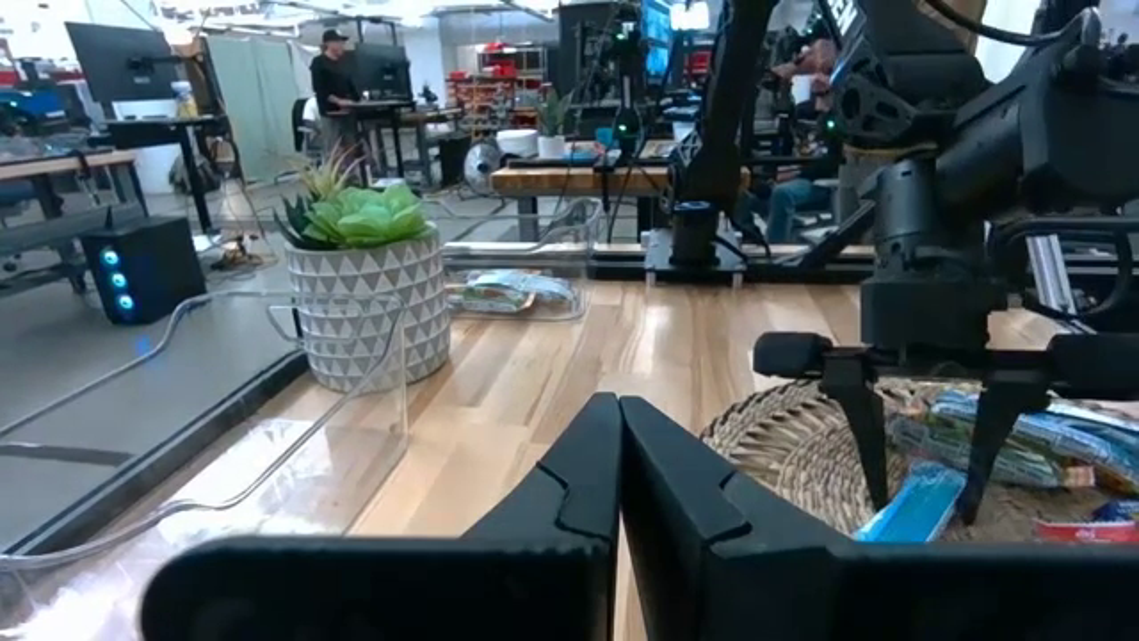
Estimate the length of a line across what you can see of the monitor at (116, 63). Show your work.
Real size ≈ 63.5 cm
Edges: (80, 63), (178, 63)
Size in pixels = 178 − 80 = 98 px
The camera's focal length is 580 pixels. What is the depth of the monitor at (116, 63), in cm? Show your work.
Distance from the camera = focal length × real size ÷ size in pixels = 580 × 63.5 ÷ 98 = 375.8 cm
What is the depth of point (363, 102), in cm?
489.2
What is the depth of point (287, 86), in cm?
474.6
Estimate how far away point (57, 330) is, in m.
3.181
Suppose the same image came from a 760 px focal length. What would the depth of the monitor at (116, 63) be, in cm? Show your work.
Distance from the camera = focal length × real size ÷ size in pixels = 760 × 63.5 ÷ 98 = 492.4 cm
